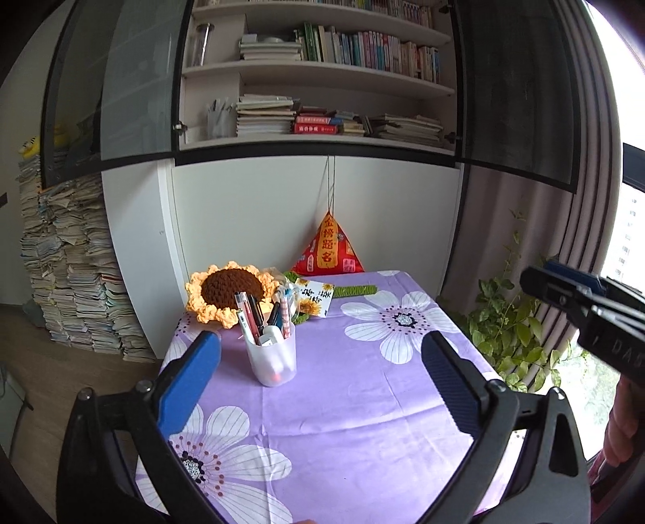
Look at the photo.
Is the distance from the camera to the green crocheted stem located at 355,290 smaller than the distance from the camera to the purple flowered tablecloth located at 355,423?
No.

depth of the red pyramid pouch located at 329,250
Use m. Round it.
0.71

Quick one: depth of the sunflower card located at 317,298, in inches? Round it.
21

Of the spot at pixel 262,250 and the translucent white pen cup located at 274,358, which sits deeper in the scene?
spot at pixel 262,250

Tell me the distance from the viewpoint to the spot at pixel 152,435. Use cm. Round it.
4

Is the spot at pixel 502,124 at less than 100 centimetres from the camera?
Yes.

